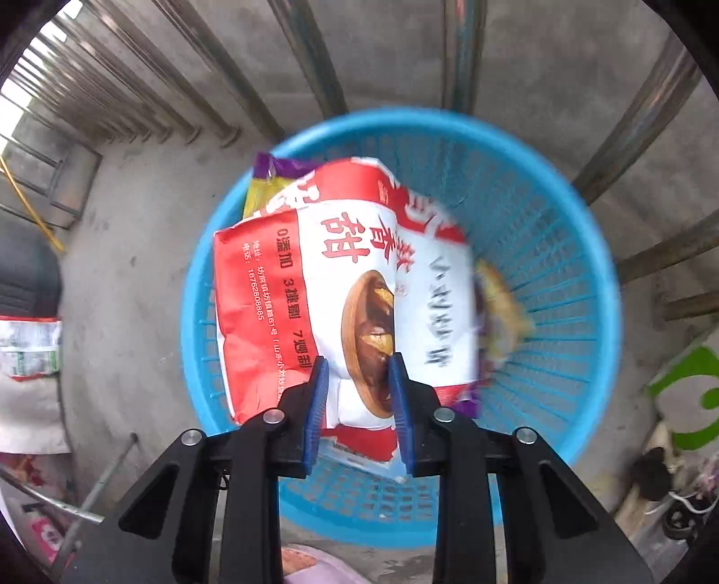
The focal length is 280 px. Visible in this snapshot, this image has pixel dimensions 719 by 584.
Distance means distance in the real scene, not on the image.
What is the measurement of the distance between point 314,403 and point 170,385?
515mm

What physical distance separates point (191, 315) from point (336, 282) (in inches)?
3.78

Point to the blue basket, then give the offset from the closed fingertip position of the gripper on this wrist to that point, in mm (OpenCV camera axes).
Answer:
(562,251), offset (125, -65, 8)

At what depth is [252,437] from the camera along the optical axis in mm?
64

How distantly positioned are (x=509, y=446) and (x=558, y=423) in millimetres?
97

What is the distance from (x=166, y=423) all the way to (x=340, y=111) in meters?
0.623

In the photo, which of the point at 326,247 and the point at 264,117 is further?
the point at 264,117

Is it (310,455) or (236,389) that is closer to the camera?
(310,455)

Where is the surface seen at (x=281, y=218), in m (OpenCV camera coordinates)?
(-0.035, -0.036, 0.120)

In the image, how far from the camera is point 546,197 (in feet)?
0.407

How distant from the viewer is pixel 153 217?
1.642ft

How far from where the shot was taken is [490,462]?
0.199 feet

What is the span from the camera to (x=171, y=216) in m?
0.486

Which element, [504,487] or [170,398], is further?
[170,398]

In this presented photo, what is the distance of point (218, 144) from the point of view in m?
0.486

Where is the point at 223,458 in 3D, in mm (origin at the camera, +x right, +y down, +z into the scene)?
(-38, 45, 61)

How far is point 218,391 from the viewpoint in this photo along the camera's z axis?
0.143m

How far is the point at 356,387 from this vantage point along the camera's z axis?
0.110m
